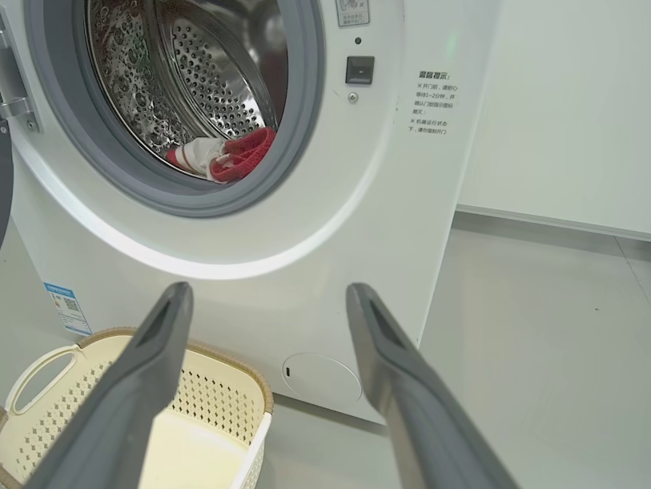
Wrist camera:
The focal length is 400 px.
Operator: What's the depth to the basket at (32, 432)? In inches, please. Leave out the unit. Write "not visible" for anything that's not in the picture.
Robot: 14.3
